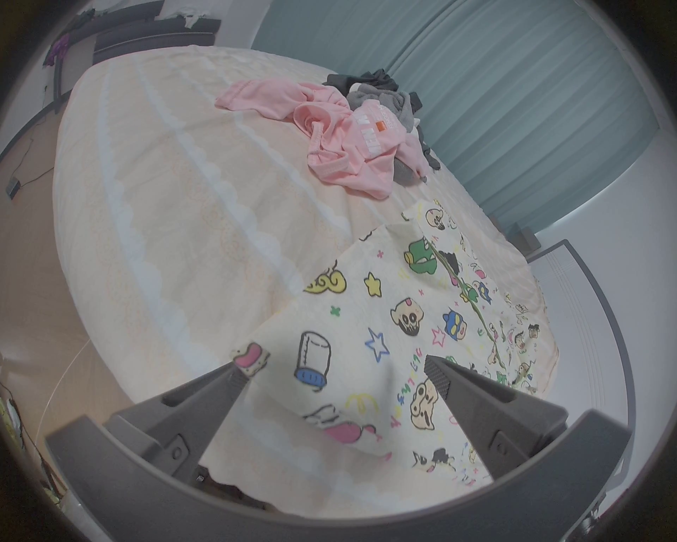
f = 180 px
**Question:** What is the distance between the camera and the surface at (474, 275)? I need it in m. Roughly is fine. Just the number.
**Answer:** 0.30

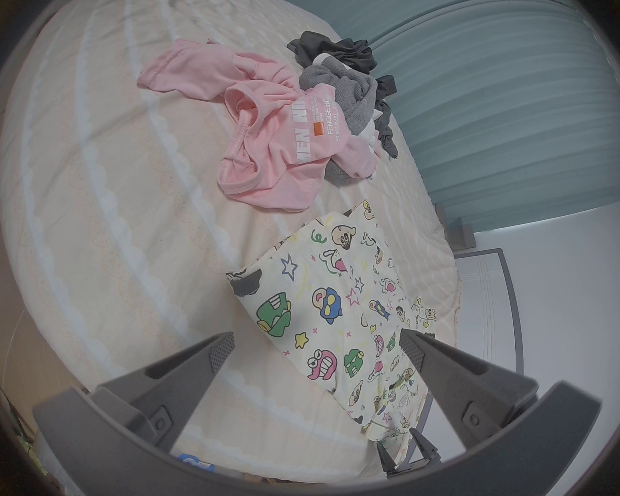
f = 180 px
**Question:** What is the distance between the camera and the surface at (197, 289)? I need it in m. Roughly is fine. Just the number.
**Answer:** 0.14

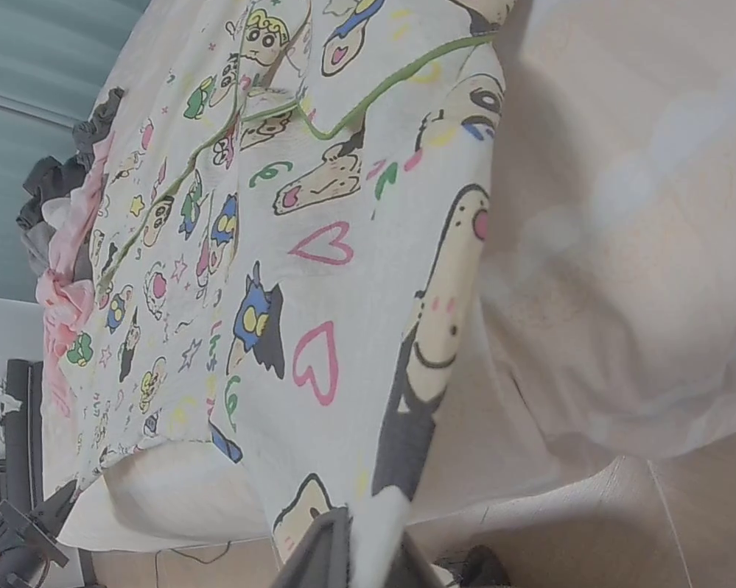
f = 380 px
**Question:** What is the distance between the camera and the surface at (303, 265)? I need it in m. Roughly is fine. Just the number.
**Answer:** 0.13

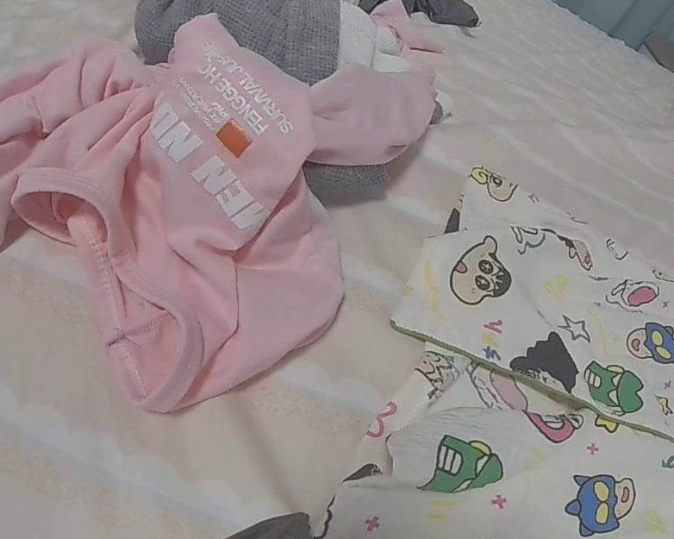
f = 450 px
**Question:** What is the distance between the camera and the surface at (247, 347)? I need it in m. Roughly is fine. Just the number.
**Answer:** 0.23

